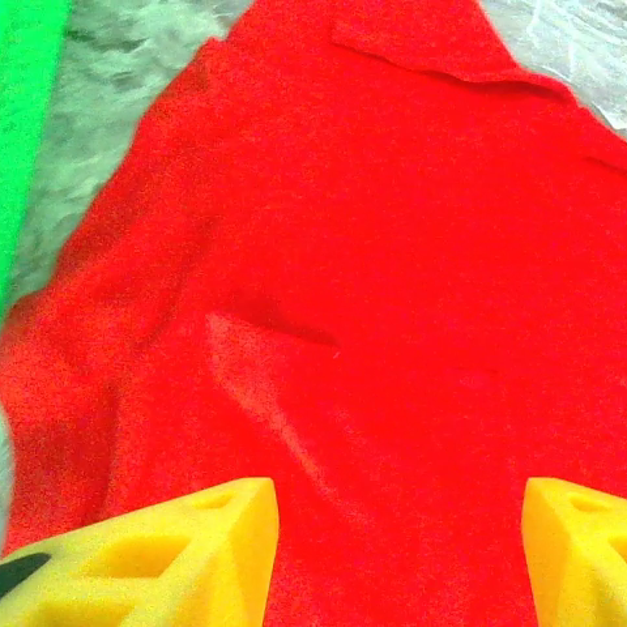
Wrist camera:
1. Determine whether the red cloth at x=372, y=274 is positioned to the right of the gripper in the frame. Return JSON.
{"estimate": false}
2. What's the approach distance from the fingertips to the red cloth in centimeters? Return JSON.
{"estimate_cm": 17.4}
